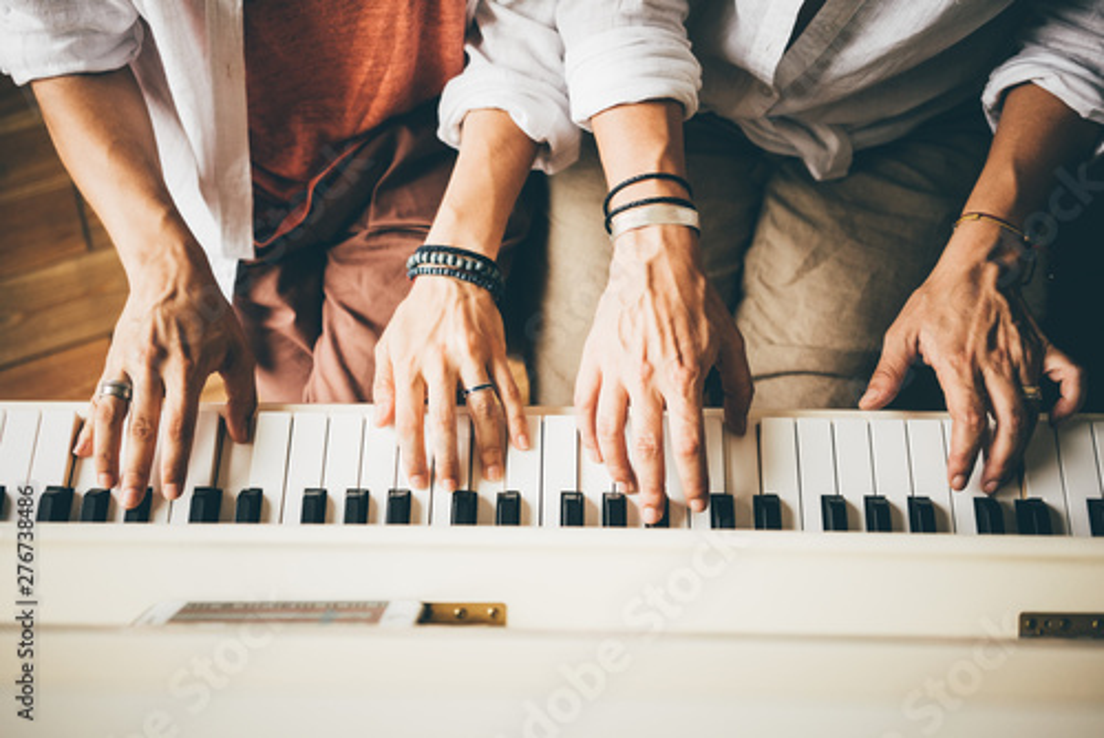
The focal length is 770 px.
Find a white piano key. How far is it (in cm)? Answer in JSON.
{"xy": [1045, 476], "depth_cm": 44.1}
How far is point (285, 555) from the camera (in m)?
0.394
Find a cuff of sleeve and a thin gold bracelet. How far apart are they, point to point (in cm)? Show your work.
Cuff of sleeve: at (519, 111), depth ≈ 51.5 cm
Thin gold bracelet: at (996, 222), depth ≈ 50.2 cm
Gap in the image plane ≈ 31.9 cm
Depth gap = 51.5 − 50.2 = 1.3 cm
Distance = √(gap in the image plane² + depth gap²) = √(31.9² + 1.3²) = 31.9 cm
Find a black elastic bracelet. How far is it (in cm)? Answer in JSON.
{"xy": [462, 277], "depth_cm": 48.6}
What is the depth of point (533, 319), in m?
0.635
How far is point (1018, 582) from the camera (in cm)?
39.0
